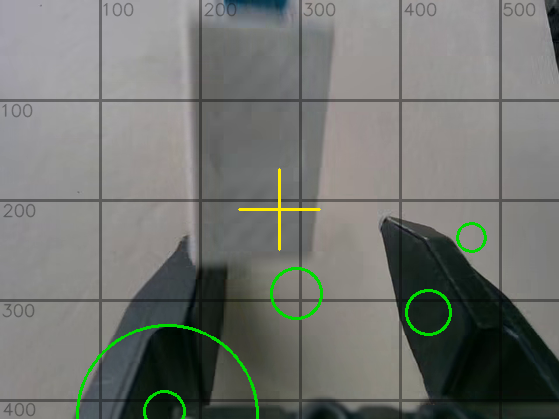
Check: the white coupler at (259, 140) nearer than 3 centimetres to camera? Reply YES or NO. NO.
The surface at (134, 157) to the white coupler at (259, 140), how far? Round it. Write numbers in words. Six centimetres.
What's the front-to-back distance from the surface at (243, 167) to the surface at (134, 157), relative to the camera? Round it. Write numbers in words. Four centimetres.
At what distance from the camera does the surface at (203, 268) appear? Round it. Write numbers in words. Seven centimetres.
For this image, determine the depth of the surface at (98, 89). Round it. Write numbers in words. Eleven centimetres.
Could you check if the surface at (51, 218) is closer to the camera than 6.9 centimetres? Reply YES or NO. NO.
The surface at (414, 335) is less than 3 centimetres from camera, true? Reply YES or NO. NO.
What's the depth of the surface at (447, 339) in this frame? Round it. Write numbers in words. Seven centimetres.
